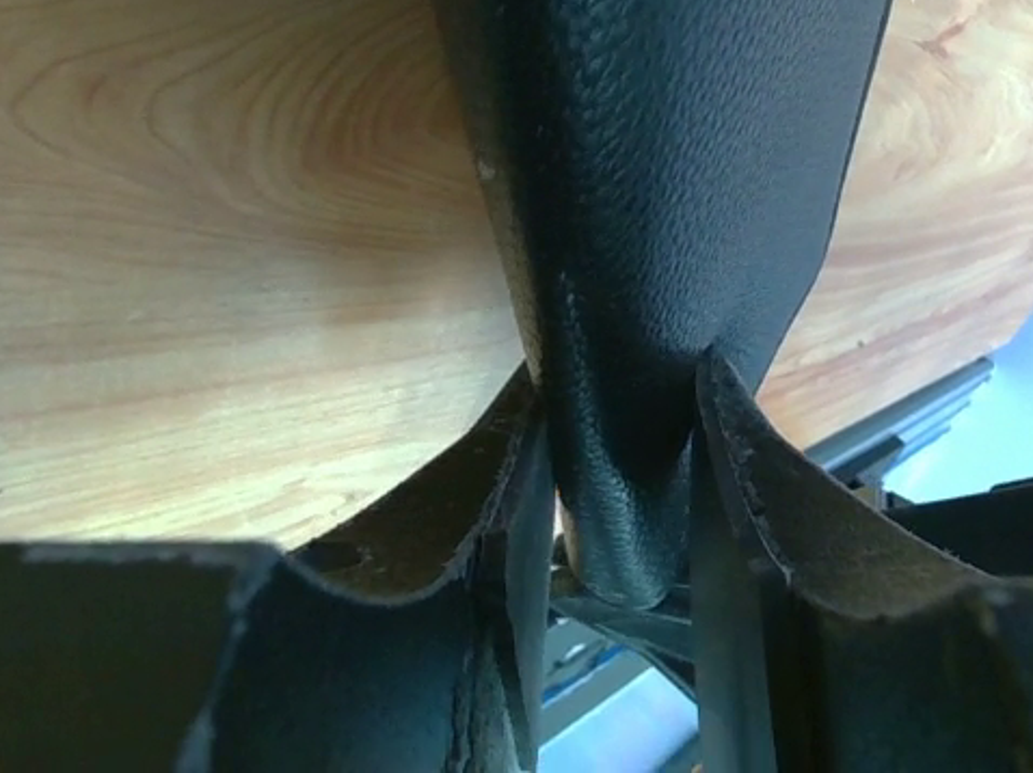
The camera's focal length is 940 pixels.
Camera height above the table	10 centimeters
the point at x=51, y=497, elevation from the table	0 centimeters
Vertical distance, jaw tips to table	4 centimeters
